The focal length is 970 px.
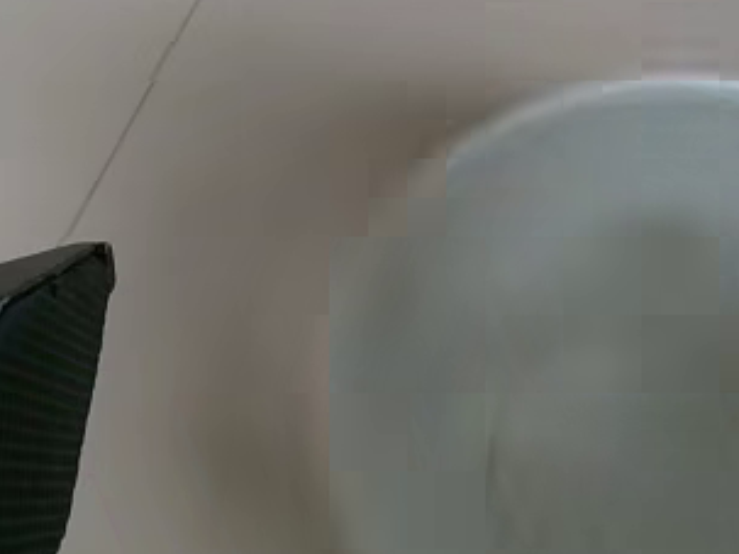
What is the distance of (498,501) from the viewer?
163 millimetres

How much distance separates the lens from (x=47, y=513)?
0.084 meters

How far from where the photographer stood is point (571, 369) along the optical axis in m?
0.168

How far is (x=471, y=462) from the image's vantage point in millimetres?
165

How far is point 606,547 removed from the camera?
0.515 feet

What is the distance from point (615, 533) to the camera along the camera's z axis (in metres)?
0.158

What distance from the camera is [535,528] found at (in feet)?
0.527
